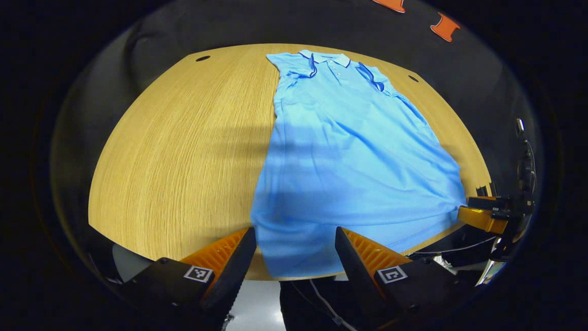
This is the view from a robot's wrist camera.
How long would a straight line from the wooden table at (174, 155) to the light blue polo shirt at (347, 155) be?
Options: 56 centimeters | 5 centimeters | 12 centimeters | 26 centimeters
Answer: 26 centimeters
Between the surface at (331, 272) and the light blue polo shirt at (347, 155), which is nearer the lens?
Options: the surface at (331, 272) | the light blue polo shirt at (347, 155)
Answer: the surface at (331, 272)
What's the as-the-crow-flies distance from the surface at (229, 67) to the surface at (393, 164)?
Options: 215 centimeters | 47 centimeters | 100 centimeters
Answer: 47 centimeters
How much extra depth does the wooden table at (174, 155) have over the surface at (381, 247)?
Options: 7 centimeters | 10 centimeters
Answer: 10 centimeters
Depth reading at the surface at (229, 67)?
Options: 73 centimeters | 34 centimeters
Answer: 34 centimeters
